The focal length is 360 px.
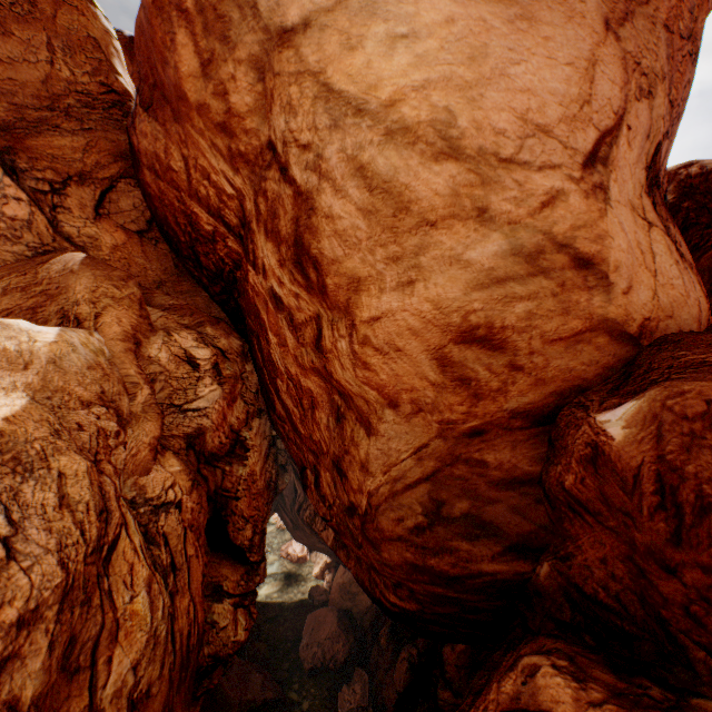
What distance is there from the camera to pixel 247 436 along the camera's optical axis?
13.7m

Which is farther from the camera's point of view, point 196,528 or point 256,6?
point 196,528

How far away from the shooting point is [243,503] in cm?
1288

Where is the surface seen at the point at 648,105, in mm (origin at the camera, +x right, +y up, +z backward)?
(7383, 6342, -9000)

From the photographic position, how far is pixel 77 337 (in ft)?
30.0

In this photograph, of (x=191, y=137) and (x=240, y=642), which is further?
(x=240, y=642)

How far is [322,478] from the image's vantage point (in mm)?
12586

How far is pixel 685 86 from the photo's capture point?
10516 millimetres

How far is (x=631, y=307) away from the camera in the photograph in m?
8.34

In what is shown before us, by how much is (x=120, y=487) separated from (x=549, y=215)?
1154cm

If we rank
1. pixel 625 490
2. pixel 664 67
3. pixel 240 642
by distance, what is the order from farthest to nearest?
pixel 240 642
pixel 664 67
pixel 625 490

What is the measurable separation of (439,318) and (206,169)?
9.41 m

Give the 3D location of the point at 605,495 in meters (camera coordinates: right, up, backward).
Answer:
(5.29, -2.96, -7.54)

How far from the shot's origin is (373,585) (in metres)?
13.2

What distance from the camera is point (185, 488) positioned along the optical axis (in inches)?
397

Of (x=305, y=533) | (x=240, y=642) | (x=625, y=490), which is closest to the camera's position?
(x=625, y=490)

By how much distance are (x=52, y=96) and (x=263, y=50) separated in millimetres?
11988

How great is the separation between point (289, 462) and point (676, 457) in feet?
48.0

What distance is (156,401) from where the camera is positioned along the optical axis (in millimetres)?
10227

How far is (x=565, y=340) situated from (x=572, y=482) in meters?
3.19

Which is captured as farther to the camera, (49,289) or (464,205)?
(49,289)

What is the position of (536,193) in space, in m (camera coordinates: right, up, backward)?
(3.87, 3.49, -7.62)

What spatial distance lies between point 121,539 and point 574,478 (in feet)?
32.7
